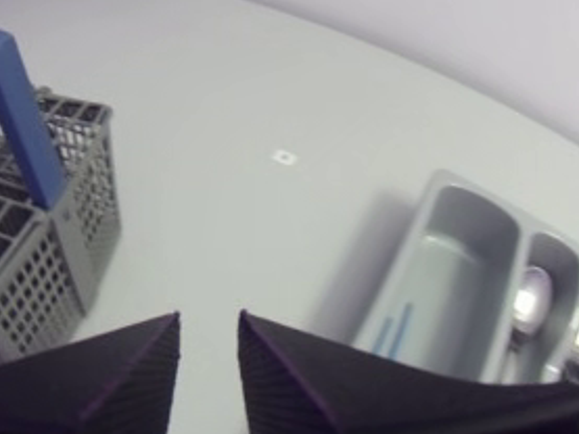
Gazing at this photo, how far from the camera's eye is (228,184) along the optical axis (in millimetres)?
397

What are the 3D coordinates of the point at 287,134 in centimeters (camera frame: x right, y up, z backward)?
(-0.1, 7.8, -44.9)

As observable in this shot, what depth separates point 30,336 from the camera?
0.756ft

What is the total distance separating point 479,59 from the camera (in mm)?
554

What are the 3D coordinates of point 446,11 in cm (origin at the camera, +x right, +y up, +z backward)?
(20.3, 25.0, -53.0)

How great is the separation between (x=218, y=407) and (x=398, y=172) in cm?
27.1

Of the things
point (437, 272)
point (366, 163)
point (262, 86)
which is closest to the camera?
point (437, 272)

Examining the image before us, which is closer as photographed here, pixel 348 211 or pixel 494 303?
pixel 494 303

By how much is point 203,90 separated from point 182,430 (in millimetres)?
338

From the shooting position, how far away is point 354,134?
46.6 centimetres

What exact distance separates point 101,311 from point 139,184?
12.2 centimetres

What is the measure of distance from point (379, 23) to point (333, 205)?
0.316 m

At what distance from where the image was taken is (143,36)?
0.531 meters

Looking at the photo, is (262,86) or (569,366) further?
(262,86)

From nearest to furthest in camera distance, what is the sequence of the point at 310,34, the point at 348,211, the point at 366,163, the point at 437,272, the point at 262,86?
the point at 437,272 → the point at 348,211 → the point at 366,163 → the point at 262,86 → the point at 310,34

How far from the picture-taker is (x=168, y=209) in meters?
0.369

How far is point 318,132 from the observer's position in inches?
18.02

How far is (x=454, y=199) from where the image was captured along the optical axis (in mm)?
361

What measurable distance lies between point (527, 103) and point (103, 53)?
0.537 meters

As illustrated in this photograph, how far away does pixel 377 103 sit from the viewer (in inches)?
19.95

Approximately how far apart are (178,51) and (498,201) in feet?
1.258

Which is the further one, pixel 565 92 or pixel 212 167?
pixel 565 92

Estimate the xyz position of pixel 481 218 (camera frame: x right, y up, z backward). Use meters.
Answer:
(0.156, -0.002, -0.362)
